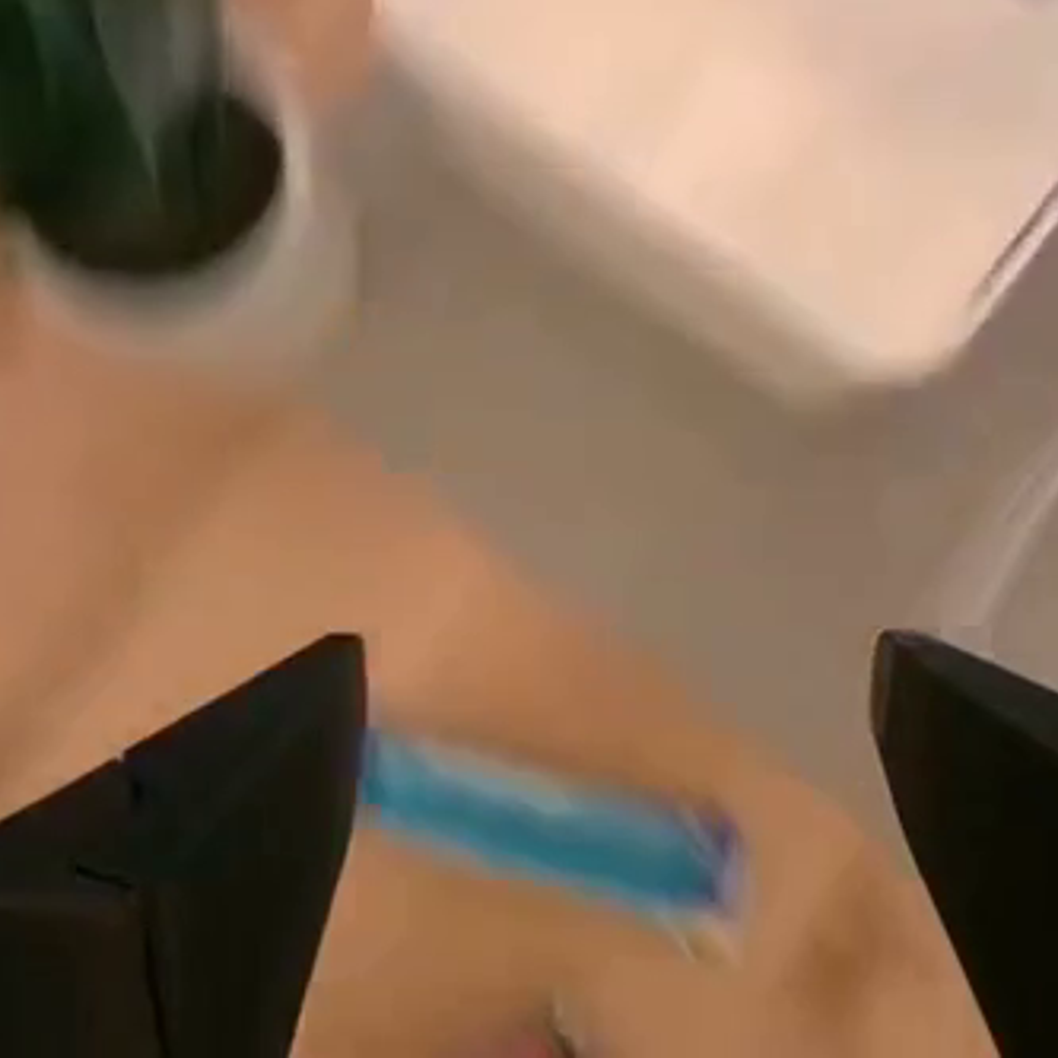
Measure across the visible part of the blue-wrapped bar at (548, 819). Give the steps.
Physical size ≈ 3.0 cm
Opposite edges: (533, 874), (560, 779)
Size in pixels = √((560 − 533)² + (874 − 779)²) = 99 px
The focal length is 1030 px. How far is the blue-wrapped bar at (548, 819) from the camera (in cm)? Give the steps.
Depth = focal length × physical size ÷ size in pixels = 1030 × 3.0 ÷ 99 = 31.2 cm
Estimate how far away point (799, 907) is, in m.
0.326
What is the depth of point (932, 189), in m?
0.354
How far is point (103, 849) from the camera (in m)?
0.063
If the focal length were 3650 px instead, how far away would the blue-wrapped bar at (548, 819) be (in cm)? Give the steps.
Depth = focal length × physical size ÷ size in pixels = 3650 × 3.0 ÷ 99 = 110.6 cm
